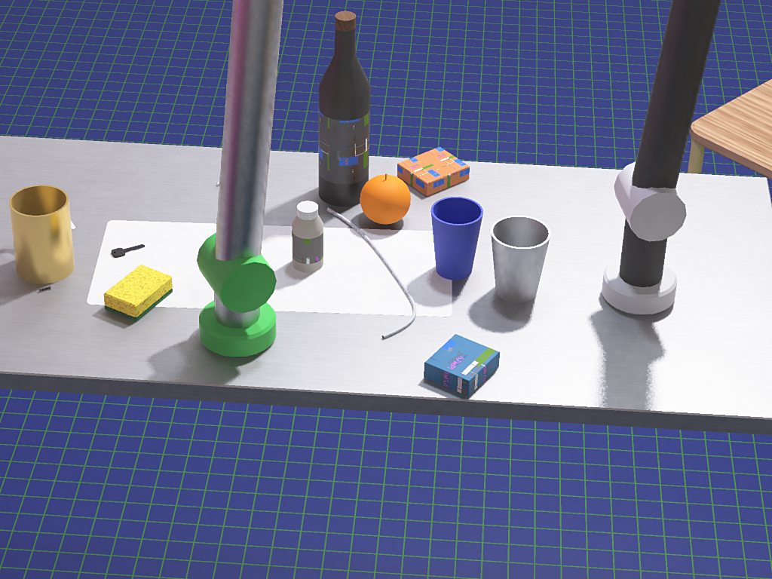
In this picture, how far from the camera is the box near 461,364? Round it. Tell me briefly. 2.5 m from the camera.
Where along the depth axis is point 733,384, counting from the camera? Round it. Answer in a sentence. The camera is 2.5 m from point 733,384.
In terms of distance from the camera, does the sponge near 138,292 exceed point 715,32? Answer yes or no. no
